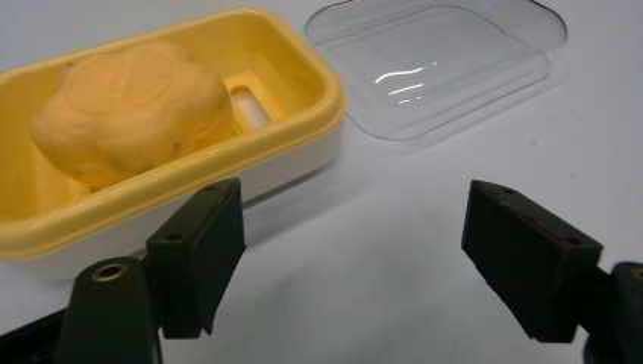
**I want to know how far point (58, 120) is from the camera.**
About 0.103 m

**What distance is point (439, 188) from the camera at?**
About 0.141 m

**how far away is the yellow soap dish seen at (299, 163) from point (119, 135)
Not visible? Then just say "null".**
About 0.060 m

